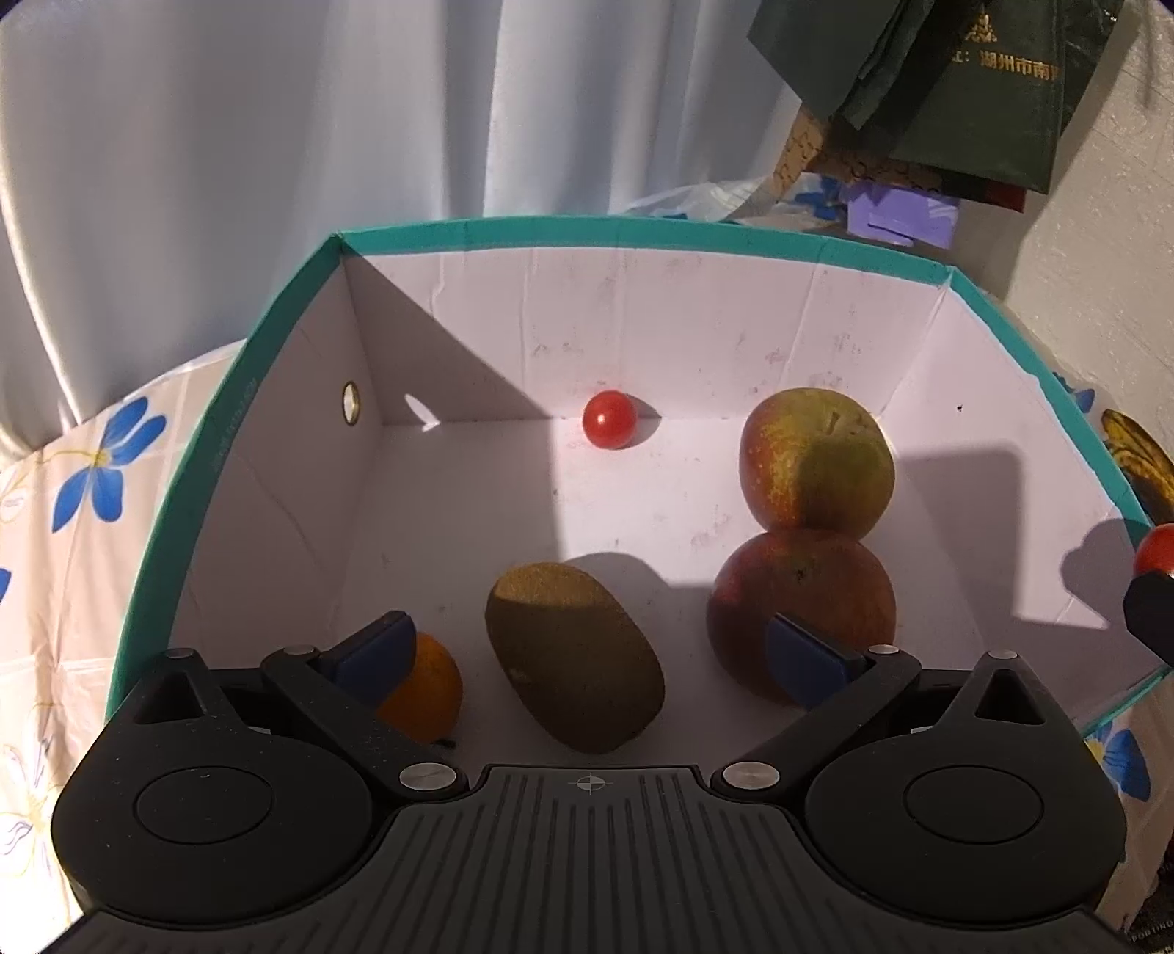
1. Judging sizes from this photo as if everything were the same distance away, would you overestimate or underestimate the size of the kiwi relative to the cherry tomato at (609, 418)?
Overestimate.
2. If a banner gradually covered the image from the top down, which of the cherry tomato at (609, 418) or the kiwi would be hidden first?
The cherry tomato.
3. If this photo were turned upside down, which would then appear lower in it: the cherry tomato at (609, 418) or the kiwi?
The cherry tomato.
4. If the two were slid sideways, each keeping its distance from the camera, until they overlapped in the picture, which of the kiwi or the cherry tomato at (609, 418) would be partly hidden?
The cherry tomato.
